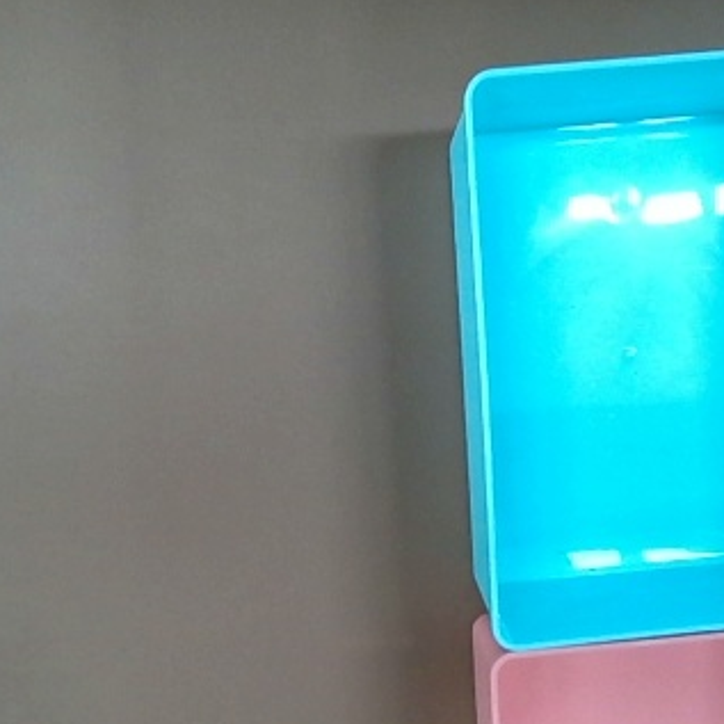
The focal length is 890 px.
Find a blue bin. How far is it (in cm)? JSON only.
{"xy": [686, 222], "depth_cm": 57.5}
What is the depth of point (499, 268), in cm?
57.7
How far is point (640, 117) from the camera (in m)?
0.553
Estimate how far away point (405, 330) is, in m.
0.581
